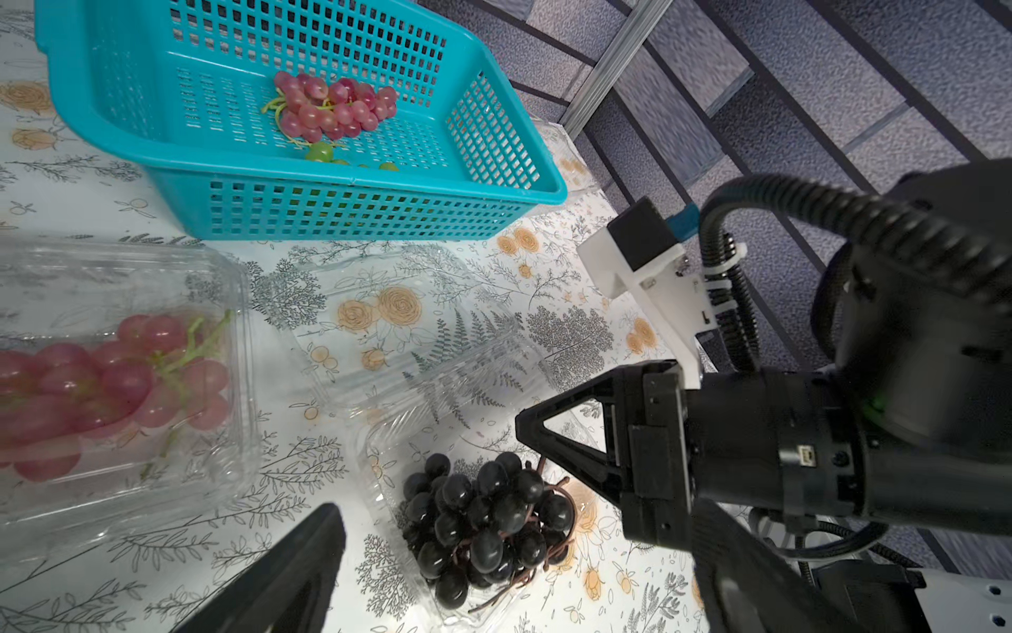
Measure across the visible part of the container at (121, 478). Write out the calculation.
Real size ≈ 16.7 cm
Edges: (129, 245), (129, 532)
Size in pixels = 532 - 245 = 287 px
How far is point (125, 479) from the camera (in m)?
0.186
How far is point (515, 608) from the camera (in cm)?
25.7
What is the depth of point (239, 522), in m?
0.201
